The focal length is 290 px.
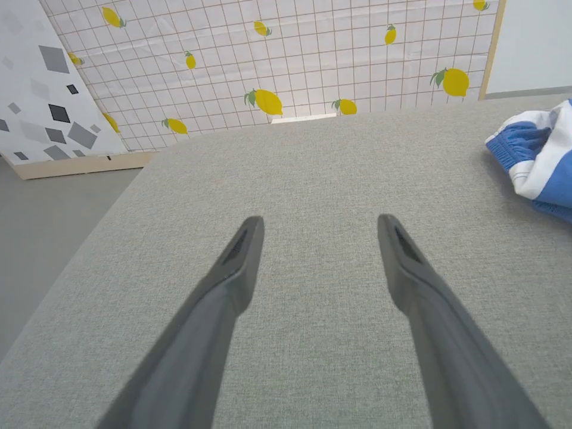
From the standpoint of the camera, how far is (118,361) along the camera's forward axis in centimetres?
22.0

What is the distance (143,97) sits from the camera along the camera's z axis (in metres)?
0.93

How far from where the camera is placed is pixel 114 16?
2.535ft

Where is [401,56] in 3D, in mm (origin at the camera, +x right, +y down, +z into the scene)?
(327, -448, 771)

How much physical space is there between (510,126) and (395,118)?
0.534ft

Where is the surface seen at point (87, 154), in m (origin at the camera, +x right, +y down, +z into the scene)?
(-0.739, -0.228, 1.107)

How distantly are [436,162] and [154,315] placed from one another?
0.30m

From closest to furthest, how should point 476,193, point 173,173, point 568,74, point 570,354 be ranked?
point 570,354 → point 476,193 → point 173,173 → point 568,74

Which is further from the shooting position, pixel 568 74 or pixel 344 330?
pixel 568 74

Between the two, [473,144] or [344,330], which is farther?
[473,144]

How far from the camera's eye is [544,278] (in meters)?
0.19

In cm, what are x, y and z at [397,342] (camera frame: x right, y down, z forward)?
(7.2, 8.3, 18.4)

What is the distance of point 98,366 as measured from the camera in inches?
8.71

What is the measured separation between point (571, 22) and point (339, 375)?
1278 millimetres

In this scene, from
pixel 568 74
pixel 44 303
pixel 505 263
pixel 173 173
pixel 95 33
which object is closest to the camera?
pixel 505 263

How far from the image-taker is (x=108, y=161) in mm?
1119

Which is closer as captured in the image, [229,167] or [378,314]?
[378,314]

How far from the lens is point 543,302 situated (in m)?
0.18

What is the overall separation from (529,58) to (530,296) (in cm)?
111.6

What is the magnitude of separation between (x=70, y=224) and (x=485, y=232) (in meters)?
1.15

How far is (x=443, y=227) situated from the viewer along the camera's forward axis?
23.4 cm

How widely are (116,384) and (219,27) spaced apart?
844 millimetres

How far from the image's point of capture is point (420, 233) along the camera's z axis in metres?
0.23
